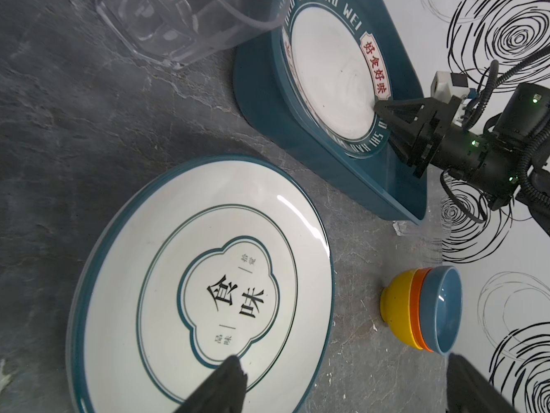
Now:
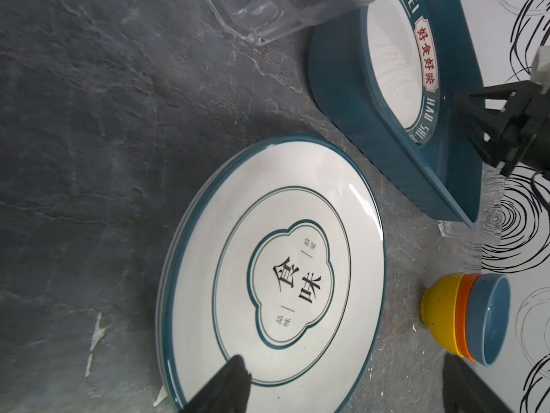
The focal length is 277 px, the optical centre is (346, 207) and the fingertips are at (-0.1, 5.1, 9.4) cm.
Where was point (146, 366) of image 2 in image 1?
[64, 407]
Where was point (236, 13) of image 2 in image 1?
[145, 39]
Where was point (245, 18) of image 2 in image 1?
[157, 44]
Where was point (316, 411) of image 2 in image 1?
out of view
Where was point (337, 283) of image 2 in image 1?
[283, 294]
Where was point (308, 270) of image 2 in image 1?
[248, 285]
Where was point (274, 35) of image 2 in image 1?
[191, 58]
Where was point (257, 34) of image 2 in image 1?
[173, 59]
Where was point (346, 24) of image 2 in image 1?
[264, 46]
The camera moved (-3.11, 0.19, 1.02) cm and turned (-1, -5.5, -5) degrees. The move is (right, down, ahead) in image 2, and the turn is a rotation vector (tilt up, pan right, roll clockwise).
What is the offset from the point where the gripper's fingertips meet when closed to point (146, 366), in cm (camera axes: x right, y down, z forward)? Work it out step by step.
Match in image 1: (64, 407)
Lens distortion: small
With the camera's turn undone = (64, 407) rotated by (1, 5.5, 5) degrees = (102, 361)
Parallax in x = 102 − 146 = -44 px
Pixels from centre = 102 − 346 = -244 px
Depth = (focal length × move right − pixels from centre × move ahead) / parallax = (277 × (-3.11) − (-244) × 1.02) / (-44) = (-861.47 − (-248.88)) / (-44) = -612.59 / (-44) = 13.9 cm
Right of the camera ≈ -10.1 cm
Down from the camera ≈ 7.5 cm
From the fingertips = (right, down, depth) − fingertips = (-10.1, 7.5, 13.9) − (-0.1, 5.1, 9.4) = (-10.0, 2.4, 4.5) cm
Between the fingers? no
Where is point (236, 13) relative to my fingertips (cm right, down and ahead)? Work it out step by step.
Match in image 1: (145, 39)
Lens distortion: small
With the camera's turn undone = (145, 39) rotated by (1, 5.5, 5) degrees = (196, 28)
Parallax in x = 196 − 236 = -40 px
Pixels from centre = 196 − 346 = -150 px
Depth = (focal length × move right − pixels from centre × move ahead) / parallax = (277 × (-3.11) − (-150) × 1.02) / (-40) = (-861.47 − (-153)) / (-40) = -708.47 / (-40) = 17.7 cm
Right of the camera ≈ -7.0 cm
Down from the camera ≈ -11.7 cm
From the fingertips = (right, down, depth) − fingertips = (-7.0, -11.7, 17.7) − (-0.1, 5.1, 9.4) = (-6.9, -16.8, 8.3) cm
Between the fingers? no
